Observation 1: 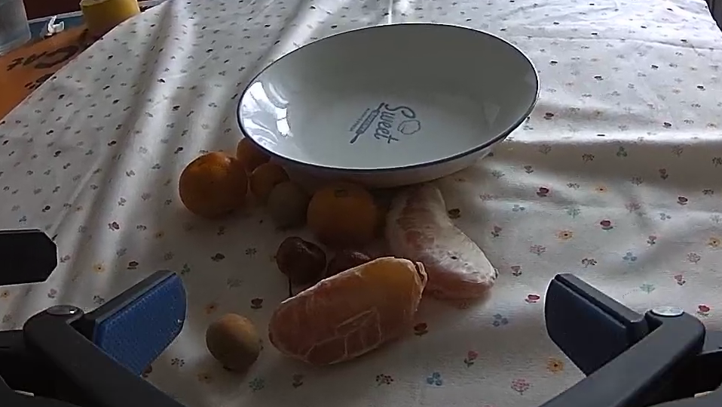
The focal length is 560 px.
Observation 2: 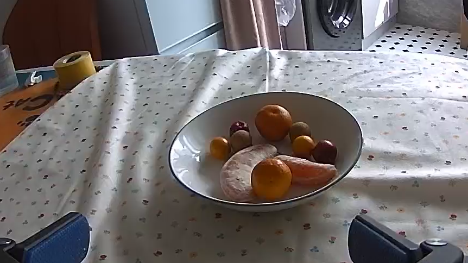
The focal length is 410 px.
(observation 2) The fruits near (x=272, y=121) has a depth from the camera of 0.46m.
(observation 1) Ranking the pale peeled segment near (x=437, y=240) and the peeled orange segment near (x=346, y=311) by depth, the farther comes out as the pale peeled segment.
